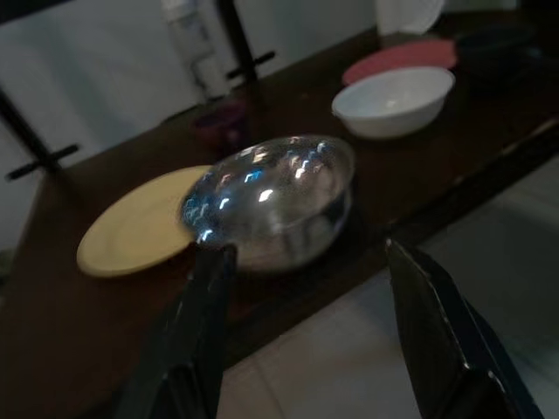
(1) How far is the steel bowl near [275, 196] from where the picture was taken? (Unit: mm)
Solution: The steel bowl near [275, 196] sits about 391 millimetres away.
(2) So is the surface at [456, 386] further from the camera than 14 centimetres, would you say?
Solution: No
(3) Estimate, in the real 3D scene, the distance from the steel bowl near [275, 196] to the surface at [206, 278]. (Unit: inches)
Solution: Around 12.2 inches, point to point.
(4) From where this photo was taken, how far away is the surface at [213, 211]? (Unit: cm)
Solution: It's roughly 39.2 centimetres from the lens.
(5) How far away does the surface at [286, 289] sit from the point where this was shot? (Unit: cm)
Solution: Roughly 33.3 centimetres from the viewpoint.
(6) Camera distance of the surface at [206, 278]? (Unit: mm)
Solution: The camera is 83 millimetres from the surface at [206, 278].
